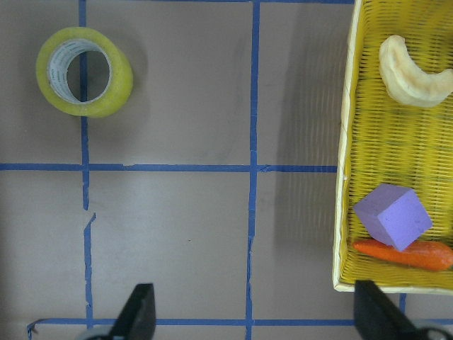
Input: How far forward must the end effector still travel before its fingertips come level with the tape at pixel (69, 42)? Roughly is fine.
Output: 28 cm
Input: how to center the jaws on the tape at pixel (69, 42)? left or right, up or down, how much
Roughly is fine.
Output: left: 22 cm; up: 19 cm
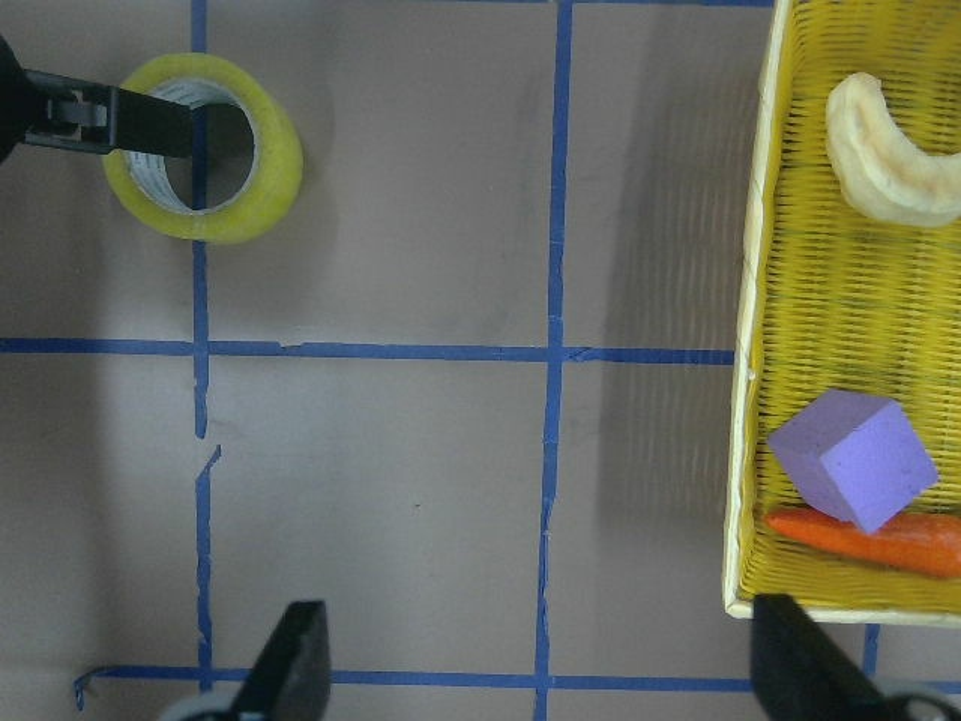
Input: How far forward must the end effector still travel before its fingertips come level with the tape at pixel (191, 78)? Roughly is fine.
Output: 28 cm
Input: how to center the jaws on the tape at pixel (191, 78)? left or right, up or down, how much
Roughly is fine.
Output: left: 19 cm; up: 20 cm
